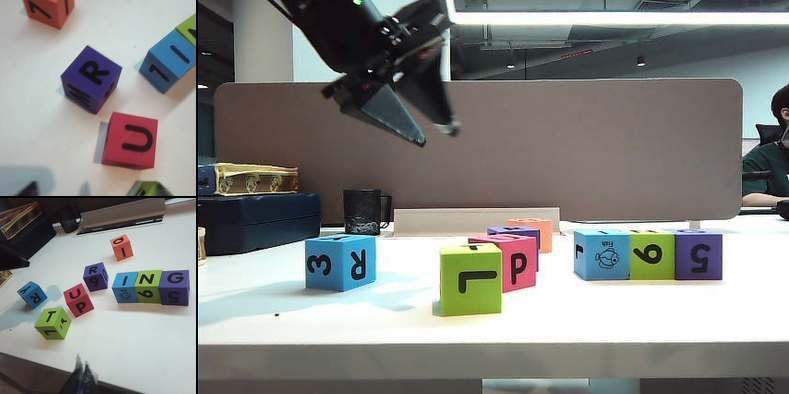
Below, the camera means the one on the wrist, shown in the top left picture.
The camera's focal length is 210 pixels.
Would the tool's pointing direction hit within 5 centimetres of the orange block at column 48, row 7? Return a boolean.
false

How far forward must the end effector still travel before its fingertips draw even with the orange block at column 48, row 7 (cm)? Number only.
23.5

